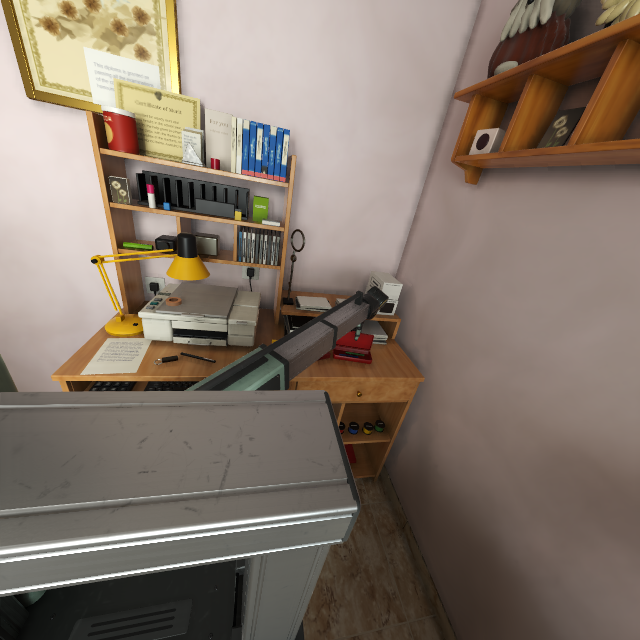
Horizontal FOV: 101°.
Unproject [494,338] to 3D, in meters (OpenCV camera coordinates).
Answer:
(0.570, 0.060, 0.850)

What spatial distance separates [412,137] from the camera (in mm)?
1166

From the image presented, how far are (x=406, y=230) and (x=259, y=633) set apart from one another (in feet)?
4.760

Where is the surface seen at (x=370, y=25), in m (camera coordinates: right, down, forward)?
(0.187, -1.090, 0.965)

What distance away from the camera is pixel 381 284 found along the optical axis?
1.266 meters

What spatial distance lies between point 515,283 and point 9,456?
102.6 centimetres

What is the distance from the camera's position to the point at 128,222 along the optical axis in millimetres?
1070

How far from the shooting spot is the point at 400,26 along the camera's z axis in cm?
98.1

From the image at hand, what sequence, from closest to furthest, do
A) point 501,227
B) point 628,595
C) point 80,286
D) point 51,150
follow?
point 628,595 < point 501,227 < point 51,150 < point 80,286

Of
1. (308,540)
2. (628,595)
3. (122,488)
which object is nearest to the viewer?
(122,488)

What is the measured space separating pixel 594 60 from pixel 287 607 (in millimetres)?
1084

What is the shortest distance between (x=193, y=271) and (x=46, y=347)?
3.399 ft

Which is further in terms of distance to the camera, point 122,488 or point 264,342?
point 264,342

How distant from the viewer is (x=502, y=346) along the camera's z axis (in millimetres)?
821

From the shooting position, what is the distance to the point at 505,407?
2.624 feet

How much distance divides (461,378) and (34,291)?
6.122 ft

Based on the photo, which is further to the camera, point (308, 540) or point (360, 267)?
point (360, 267)

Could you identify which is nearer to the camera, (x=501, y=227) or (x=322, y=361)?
(x=501, y=227)

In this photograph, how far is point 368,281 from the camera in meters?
1.469

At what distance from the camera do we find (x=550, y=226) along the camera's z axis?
0.706 meters

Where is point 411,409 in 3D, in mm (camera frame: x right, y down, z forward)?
(443, 434, 1263)

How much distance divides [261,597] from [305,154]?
130.7cm

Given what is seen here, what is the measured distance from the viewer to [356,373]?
1046mm
